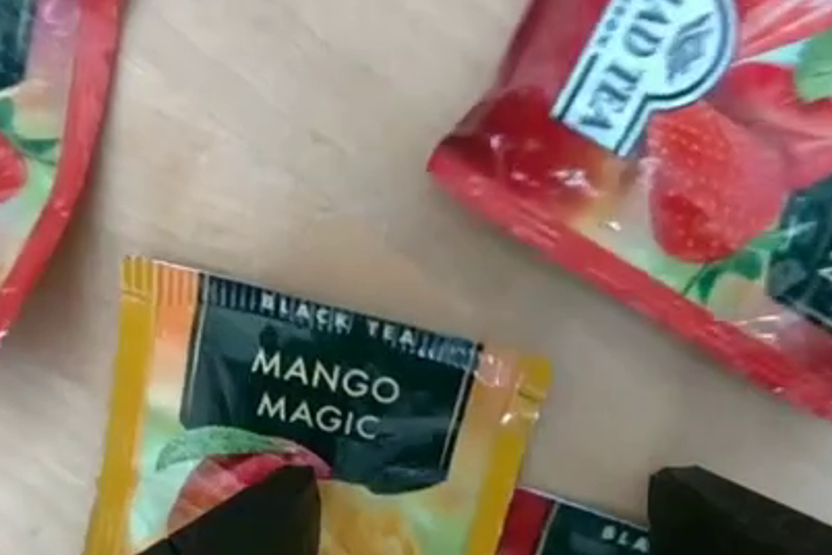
the red strawberry sachet near 762,152 in-plane gripper correction:
right by 4 cm, up by 5 cm
